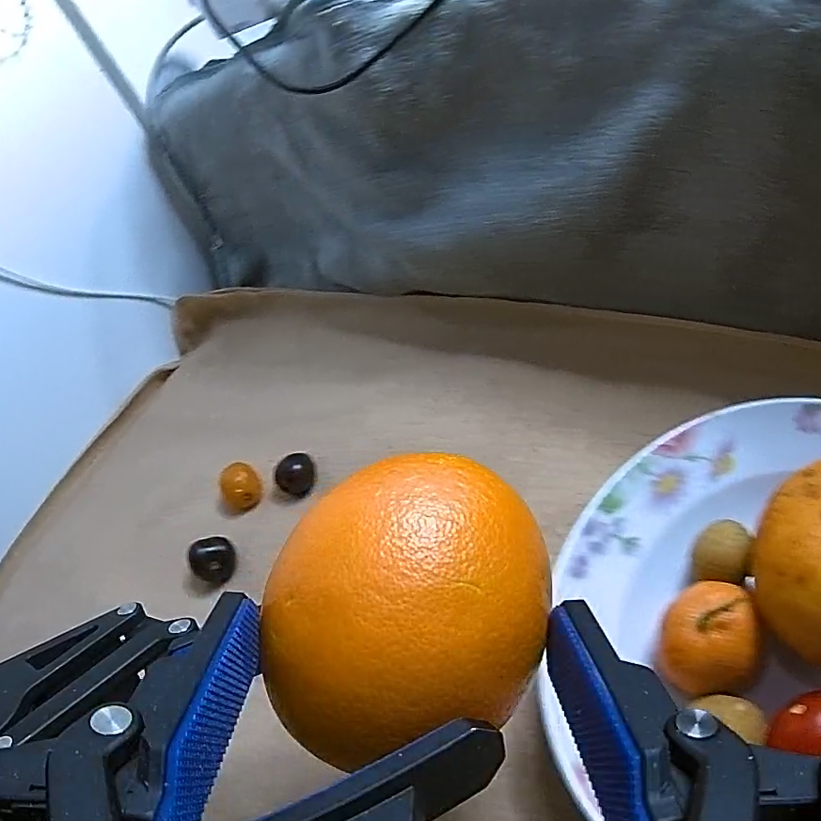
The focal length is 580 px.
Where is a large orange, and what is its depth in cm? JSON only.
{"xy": [404, 607], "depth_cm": 10.3}
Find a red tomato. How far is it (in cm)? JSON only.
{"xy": [817, 718], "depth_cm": 12.1}
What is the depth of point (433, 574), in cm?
10.5
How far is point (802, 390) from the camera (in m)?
0.203
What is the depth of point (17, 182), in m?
0.333
